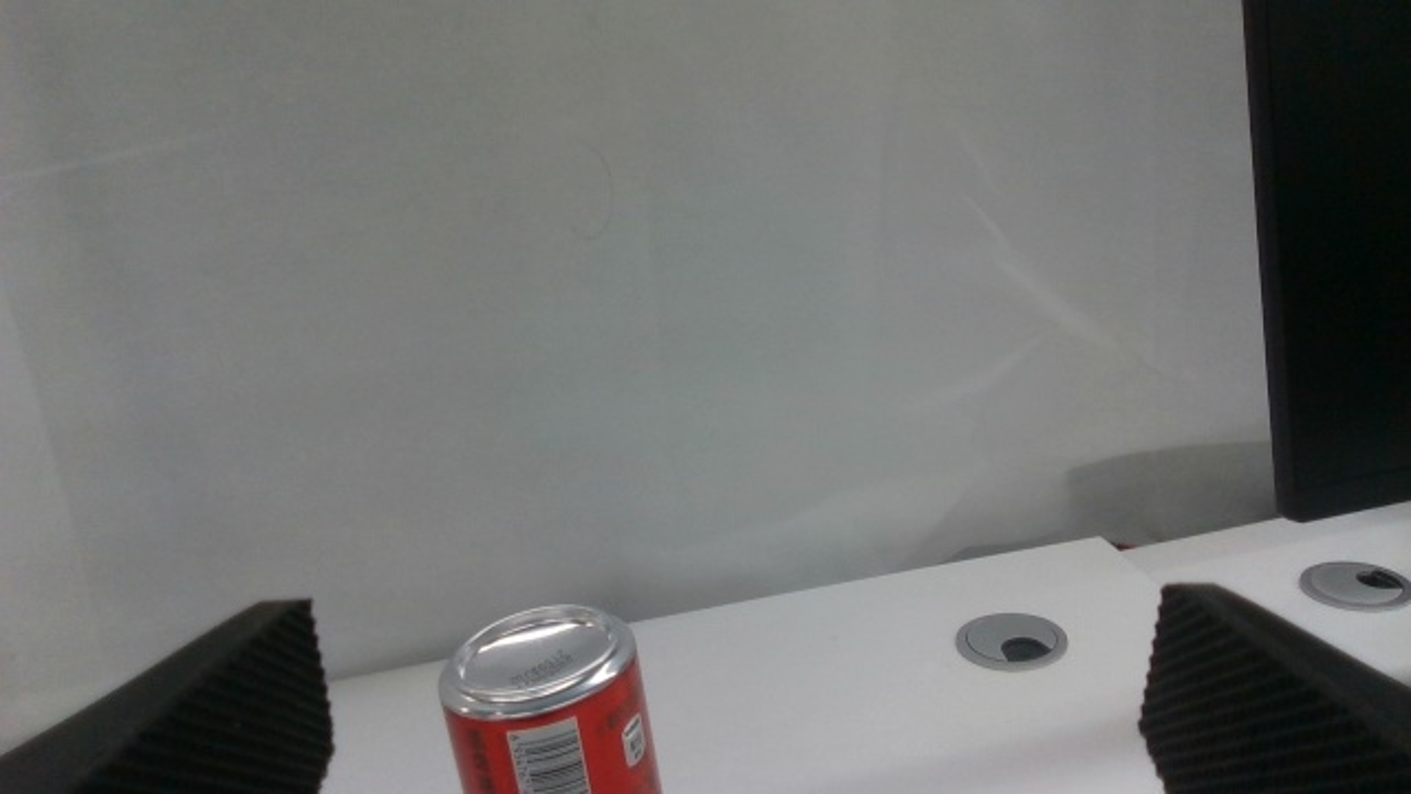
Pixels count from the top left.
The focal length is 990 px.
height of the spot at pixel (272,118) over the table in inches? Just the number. 12.5
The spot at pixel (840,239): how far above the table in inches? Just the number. 8.3
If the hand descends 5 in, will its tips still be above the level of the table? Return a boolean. True
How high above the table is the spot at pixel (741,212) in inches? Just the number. 9.3
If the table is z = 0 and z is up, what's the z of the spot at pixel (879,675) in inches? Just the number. 0.0
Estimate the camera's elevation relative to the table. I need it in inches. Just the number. 10.8
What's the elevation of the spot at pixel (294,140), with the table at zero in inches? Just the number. 12.0
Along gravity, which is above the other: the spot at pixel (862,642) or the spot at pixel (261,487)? spot at pixel (261,487)
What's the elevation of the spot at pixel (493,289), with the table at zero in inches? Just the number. 8.4
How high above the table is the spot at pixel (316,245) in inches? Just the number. 9.8
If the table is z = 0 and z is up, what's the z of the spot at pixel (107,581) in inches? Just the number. 3.2
